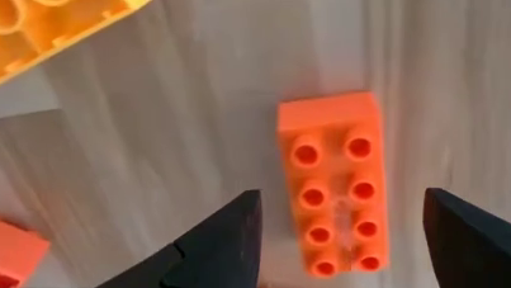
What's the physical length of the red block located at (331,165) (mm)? 65 mm
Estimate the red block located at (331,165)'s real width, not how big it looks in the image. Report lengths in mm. 31 mm
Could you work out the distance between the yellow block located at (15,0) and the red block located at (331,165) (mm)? 95 mm
